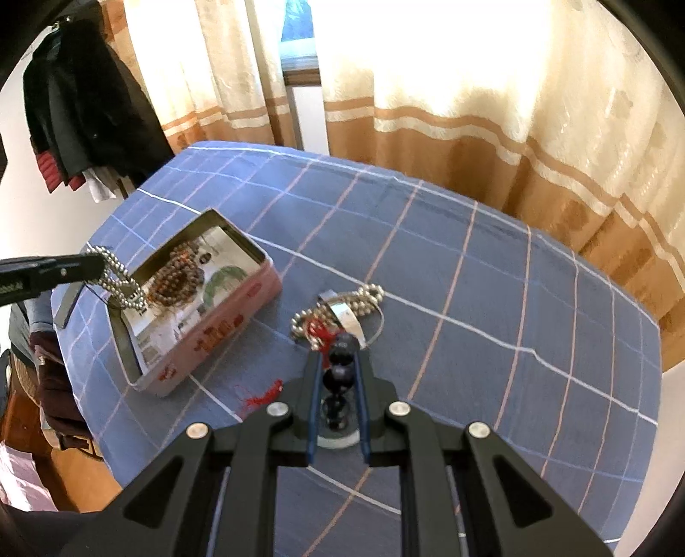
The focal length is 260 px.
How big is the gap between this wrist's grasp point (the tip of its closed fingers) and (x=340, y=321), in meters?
0.110

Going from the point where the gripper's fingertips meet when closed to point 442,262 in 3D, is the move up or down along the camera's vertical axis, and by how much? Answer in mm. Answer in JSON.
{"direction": "up", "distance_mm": 70}

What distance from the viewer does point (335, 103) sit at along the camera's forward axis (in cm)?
58.9

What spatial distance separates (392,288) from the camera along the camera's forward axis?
272mm

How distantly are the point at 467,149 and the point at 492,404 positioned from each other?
65.6cm

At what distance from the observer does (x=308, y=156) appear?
41.9cm

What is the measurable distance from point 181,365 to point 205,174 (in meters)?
0.397

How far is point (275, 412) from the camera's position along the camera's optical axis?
0.076 m

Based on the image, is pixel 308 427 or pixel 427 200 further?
pixel 427 200

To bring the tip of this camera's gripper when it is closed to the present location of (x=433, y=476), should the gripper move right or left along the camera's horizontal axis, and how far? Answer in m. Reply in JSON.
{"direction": "right", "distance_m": 0.023}

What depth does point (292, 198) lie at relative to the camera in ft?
1.196

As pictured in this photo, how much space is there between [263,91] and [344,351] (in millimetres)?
881

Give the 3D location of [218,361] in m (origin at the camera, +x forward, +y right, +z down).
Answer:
(0.246, -0.120, 0.071)

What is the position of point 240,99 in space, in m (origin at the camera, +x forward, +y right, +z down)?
(0.628, -0.299, -0.611)

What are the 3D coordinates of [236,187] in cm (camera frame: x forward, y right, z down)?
(39.9, -16.6, -17.8)

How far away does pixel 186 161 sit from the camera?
19.96 inches

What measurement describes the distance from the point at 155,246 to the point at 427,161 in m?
0.662

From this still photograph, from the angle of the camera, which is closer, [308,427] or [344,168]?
[308,427]

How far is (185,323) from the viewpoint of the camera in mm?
272

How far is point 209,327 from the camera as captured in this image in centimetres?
23.0

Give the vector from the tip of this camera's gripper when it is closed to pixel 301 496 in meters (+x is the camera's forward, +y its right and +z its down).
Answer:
(0.043, -0.029, 0.136)

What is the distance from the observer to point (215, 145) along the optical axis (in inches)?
20.92

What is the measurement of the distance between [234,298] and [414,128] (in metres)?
0.614

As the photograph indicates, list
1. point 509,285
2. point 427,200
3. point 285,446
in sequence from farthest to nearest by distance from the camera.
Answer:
point 427,200 → point 509,285 → point 285,446

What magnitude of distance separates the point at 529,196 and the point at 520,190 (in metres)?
0.031

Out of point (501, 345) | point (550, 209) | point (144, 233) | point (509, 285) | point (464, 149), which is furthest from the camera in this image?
point (464, 149)

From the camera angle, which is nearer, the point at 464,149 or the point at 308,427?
the point at 308,427
